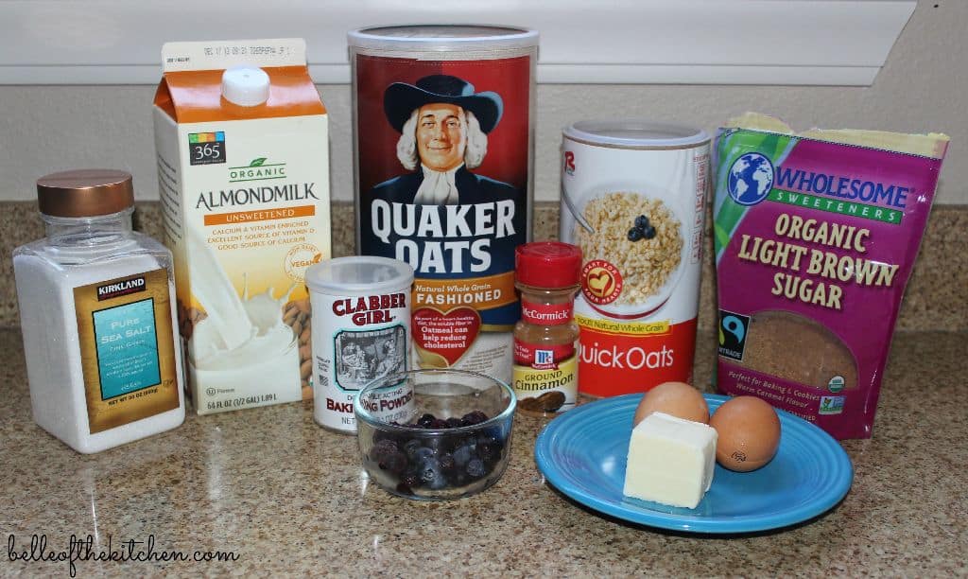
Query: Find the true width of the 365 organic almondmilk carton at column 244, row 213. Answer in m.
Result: About 0.105 metres, judging by the image.
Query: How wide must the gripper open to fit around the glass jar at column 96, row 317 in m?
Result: About 0.095 metres across.
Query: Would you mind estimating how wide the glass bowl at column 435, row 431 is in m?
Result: Approximately 0.093 metres.
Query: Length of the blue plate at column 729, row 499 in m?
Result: Probably 0.190 metres.
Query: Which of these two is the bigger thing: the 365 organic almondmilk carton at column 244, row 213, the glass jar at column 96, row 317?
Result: The 365 organic almondmilk carton, I'd say.
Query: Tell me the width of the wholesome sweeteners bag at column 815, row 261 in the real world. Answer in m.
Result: About 0.126 metres across.
